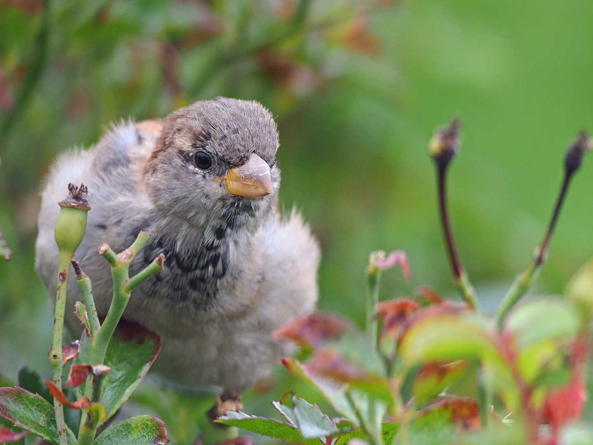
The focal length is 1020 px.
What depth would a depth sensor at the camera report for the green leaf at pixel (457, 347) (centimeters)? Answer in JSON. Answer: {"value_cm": 15.5}
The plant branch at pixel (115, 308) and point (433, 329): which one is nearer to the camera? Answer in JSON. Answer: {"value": "point (433, 329)"}
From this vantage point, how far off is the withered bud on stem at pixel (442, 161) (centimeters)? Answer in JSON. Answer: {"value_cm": 21.4}
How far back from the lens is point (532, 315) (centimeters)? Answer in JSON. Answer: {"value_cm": 15.6}
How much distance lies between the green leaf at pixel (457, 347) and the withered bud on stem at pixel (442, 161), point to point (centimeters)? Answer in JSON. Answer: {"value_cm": 6.7}
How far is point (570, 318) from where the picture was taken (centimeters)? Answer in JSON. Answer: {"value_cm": 15.4}
